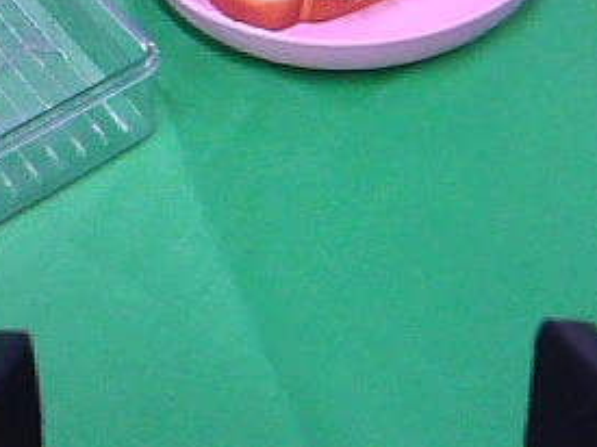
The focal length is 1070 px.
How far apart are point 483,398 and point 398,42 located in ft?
0.50

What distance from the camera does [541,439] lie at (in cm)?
11.8

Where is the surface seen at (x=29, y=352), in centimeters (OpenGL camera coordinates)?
(-2.9, -1.4, -11.7)

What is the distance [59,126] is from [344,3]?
14.9cm

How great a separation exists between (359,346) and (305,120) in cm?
11.1

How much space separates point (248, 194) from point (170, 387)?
0.293 ft

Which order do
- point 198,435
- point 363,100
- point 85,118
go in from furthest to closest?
1. point 363,100
2. point 85,118
3. point 198,435

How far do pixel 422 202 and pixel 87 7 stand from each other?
6.60 inches

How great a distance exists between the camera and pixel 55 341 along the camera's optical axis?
404 millimetres

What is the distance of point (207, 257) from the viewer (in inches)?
16.71

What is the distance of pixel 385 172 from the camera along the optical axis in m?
0.45

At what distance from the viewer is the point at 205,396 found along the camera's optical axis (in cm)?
39.0

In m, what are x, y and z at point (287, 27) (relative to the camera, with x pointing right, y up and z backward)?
(-0.005, 0.091, -0.489)

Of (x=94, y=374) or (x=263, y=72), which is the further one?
(x=263, y=72)

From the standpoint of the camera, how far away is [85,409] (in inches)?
15.30

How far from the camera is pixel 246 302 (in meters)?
0.41

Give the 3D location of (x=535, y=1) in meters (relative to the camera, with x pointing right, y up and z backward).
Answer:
(0.112, 0.105, -0.502)

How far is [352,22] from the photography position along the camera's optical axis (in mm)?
492

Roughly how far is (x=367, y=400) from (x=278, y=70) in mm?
164

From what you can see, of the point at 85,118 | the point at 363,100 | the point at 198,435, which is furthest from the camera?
the point at 363,100

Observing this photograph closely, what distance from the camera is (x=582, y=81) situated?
1.552 ft

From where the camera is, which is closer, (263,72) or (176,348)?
(176,348)
